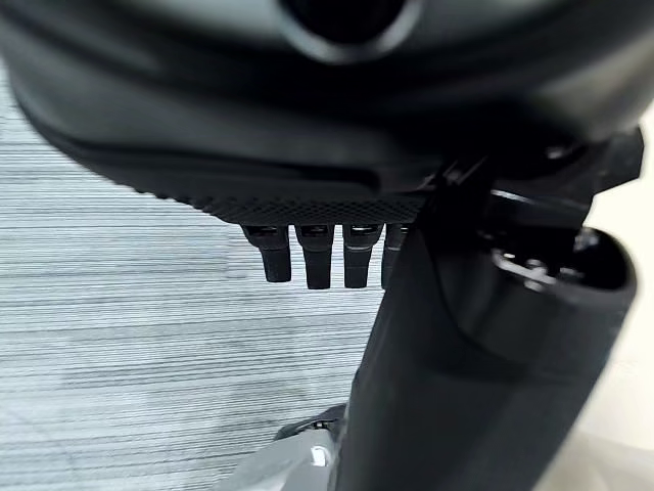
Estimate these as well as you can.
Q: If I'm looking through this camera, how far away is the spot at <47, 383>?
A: 537 millimeters or so.
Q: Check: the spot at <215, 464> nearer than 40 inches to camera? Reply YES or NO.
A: YES
